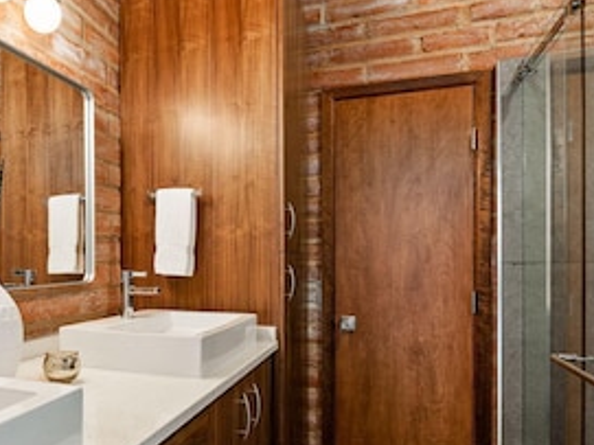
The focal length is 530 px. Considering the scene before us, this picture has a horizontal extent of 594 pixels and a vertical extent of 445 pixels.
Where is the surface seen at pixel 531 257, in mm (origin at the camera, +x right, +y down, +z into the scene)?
(866, 151, 2285)

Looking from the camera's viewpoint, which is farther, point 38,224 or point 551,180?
point 551,180

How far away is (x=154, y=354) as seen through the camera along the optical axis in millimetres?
1423

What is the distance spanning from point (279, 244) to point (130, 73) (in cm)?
98

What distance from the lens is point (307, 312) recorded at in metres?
2.52

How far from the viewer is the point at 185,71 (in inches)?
84.6

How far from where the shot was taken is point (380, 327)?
100 inches

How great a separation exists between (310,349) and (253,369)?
0.87 metres

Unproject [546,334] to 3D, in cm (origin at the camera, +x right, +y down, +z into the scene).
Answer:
(89, 43, 217)

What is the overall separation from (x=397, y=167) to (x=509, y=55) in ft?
2.08

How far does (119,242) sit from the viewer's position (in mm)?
2151

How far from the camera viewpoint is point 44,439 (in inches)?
28.3

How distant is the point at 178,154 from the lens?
2138 millimetres

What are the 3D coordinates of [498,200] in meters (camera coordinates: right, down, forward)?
(0.80, -0.08, 2.47)

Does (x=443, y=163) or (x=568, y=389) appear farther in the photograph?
(x=443, y=163)

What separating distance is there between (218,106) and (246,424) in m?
1.22

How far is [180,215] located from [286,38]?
80cm

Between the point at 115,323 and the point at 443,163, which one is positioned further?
the point at 443,163

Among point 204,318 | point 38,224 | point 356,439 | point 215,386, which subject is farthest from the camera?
point 356,439

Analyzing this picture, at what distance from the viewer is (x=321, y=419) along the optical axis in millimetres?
2529

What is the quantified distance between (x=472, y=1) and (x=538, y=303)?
4.35 feet

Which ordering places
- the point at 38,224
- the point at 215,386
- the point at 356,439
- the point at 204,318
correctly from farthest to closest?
the point at 356,439, the point at 204,318, the point at 38,224, the point at 215,386

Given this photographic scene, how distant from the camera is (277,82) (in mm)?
2071
